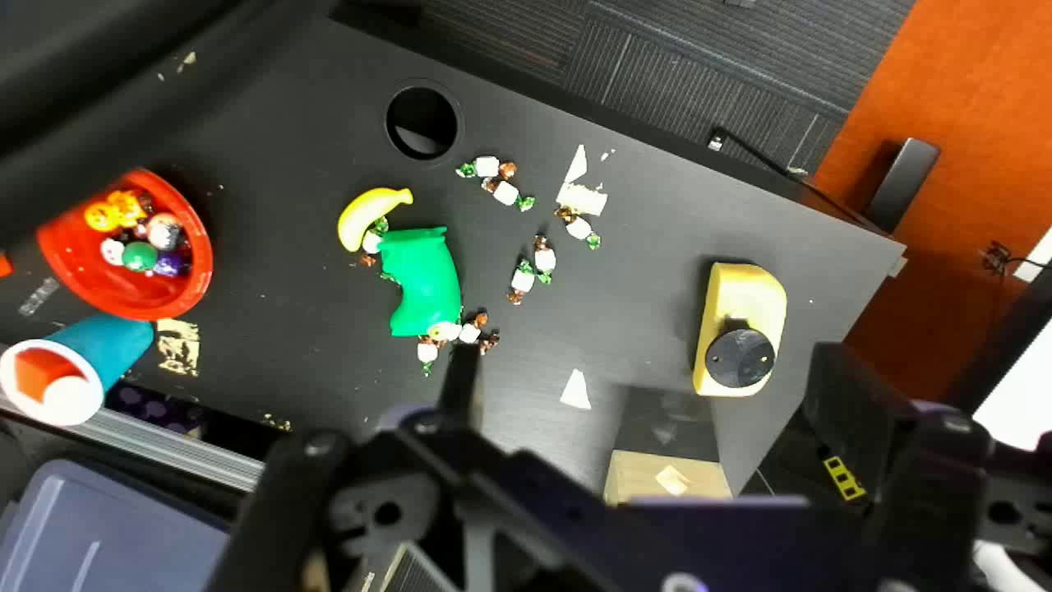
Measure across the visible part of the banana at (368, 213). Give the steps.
Actual span ≈ 8.4 cm
Edges: (338, 240), (396, 189)
Span in pixels = √((396 − 338)² + (240 − 189)²) = 77 px
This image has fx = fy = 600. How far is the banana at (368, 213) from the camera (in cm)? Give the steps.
Depth = focal length × actual span ÷ span in pixels = 600 × 8.4 ÷ 77 = 65.5 cm
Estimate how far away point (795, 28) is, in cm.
126.6
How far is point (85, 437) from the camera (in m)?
0.702
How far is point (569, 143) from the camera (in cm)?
61.8
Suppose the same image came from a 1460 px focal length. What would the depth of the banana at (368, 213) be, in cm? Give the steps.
Depth = focal length × actual span ÷ span in pixels = 1460 × 8.4 ÷ 77 = 159.3 cm
